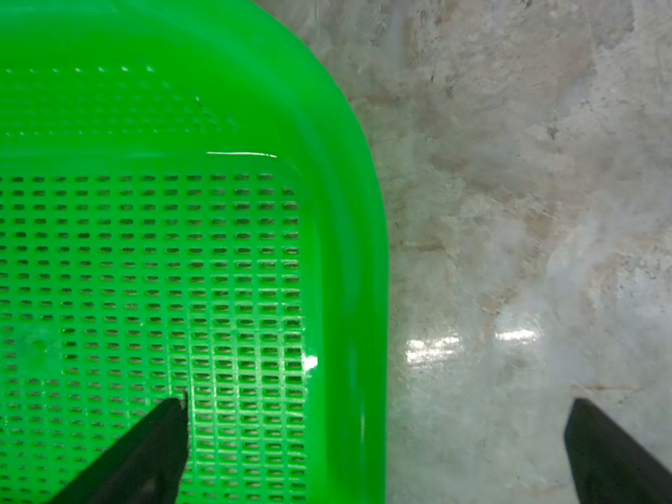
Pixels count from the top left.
how far left-right is the large bright green perforated basket located at (116, 239) relative to the hand
Report lengths in inches. Digits only. Use signs: + is right. -> -5.4
How far from the camera would you say the large bright green perforated basket located at (116, 239) is? Report lengths in inches. Digits only. -> 7.9
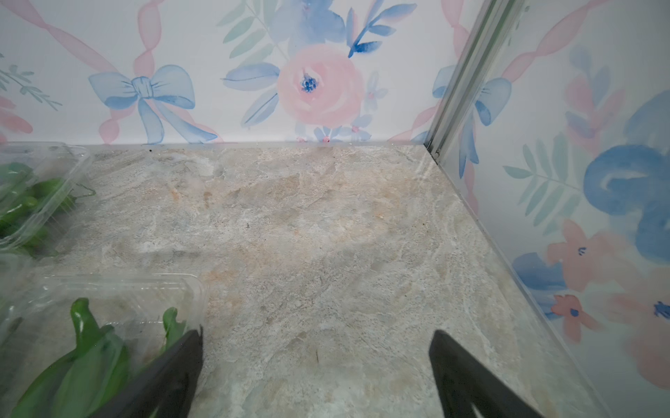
how far left-right is the container located at (129, 301) relative to the hand
Report lengths in inches. Digits only. Count right as positive. -> -7.5
How far from the camera would you say the container located at (129, 301) is? Report lengths in inches. Digits only. -> 9.0
